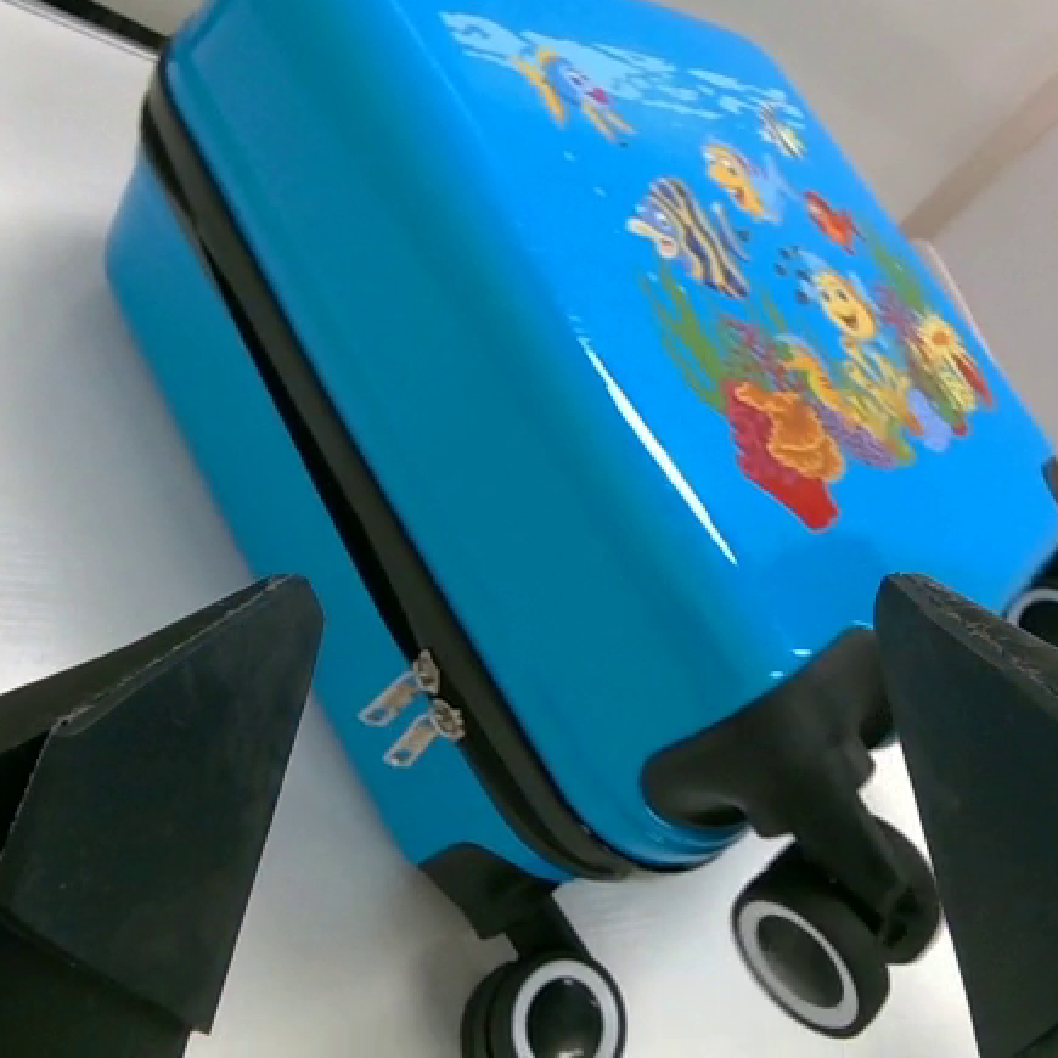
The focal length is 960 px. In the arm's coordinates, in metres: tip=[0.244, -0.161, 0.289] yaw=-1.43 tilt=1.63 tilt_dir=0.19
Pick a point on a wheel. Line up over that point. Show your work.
Wheel: pixel (818, 961)
Spot straight below the gripper: (85, 1000)
Gap right in the picture ≈ 0.194 m
Gap up in the picture ≈ 0.013 m
Picture right, in the arm's axes = (cos(yaw), sin(yaw)) = (cos(-1.43), sin(-1.43)) = (0.140, -0.990)
Picture up, in the arm's axes = (-sin(yaw), cos(yaw)) = (0.990, 0.140)
Move = gap right × picture right + gap up × picture up = 0.194 × (0.140, -0.990) + 0.013 × (0.990, 0.140) = (0.040, -0.190) m
Goal = tip + move = (0.244, -0.161) + (0.040, -0.190) = (0.284, -0.351) m
Distance to move = √(0.040² + (-0.190)²) = 0.194 m
Already lined up (within 0.02 m)? 0.194 ≥ 0.02, so no
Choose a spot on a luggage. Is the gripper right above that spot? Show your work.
Luggage: pixel (575, 375)
Spot straight below the gripper: (85, 1000)
Gap right in the picture ≈ 0.037 m
Gap up in the picture ≈ 0.141 m
Picture right, in the arm's axes = (cos(yaw), sin(yaw)) = (cos(-1.43), sin(-1.43)) = (0.140, -0.990)
Picture up, in the arm's axes = (-sin(yaw), cos(yaw)) = (0.990, 0.140)
Move = gap right × picture right + gap up × picture up = 0.037 × (0.140, -0.990) + 0.141 × (0.990, 0.140) = (0.145, -0.017) m
Goal = tip + move = (0.244, -0.161) + (0.145, -0.017) = (0.389, -0.178) m
Distance to move = √(0.145² + (-0.017)²) = 0.146 m
Lined up (within 0.02 m)? 0.146 ≥ 0.02, so no
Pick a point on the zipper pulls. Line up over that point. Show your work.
Zipper pulls: pixel (421, 718)
Spot straight below the gripper: (85, 1000)
Gap right in the picture ≈ 0.067 m
Gap up in the picture ≈ 0.093 m
Picture right, in the arm's axes = (cos(yaw), sin(yaw)) = (cos(-1.43), sin(-1.43)) = (0.140, -0.990)
Picture up, in the arm's axes = (-sin(yaw), cos(yaw)) = (0.990, 0.140)
Move = gap right × picture right + gap up × picture up = 0.067 × (0.140, -0.990) + 0.093 × (0.990, 0.140) = (0.101, -0.053) m
Goal = tip + move = (0.244, -0.161) + (0.101, -0.053) = (0.345, -0.214) m
Distance to move = √(0.101² + (-0.053)²) = 0.114 m
Already lined up (within 0.02 m)? 0.114 ≥ 0.02, so no
